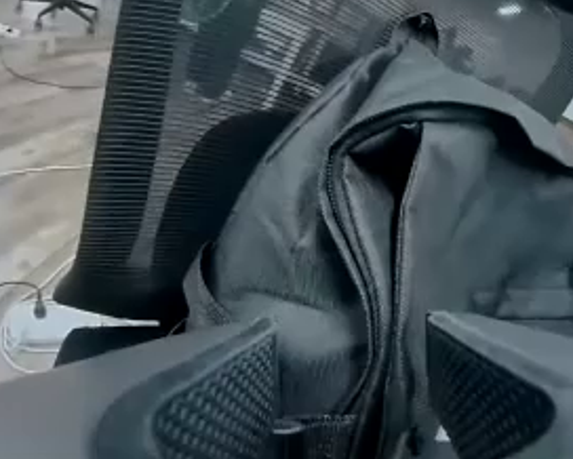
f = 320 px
Point (165, 211) sits 263 mm from the camera.
Relative to the camera, point (226, 5) sits at a depth of 193 mm.
Point (165, 51) is at a depth of 198 mm.
The real-world distance between point (135, 110) and point (226, 5) is approximately 98 mm.
distance from point (133, 203) to point (218, 85) is roughly 113 mm
Point (135, 110) lies at roughly 212 mm from the camera.
When point (218, 85) and point (91, 45) are compared by camera distance, the farther is point (91, 45).
Going straight from point (91, 45) to point (165, 211) covers 2372 mm.
